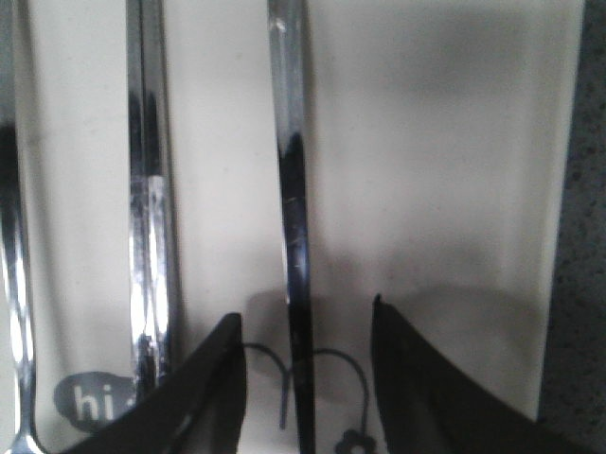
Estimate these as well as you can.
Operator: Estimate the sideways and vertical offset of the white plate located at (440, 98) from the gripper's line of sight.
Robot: right: 34 mm; up: 56 mm
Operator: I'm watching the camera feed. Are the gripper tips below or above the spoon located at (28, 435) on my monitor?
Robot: above
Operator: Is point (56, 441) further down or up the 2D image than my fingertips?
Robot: down
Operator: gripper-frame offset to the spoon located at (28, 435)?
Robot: left: 79 mm; down: 34 mm; forward: 4 mm
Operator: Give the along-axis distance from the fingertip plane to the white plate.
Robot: ~31 mm
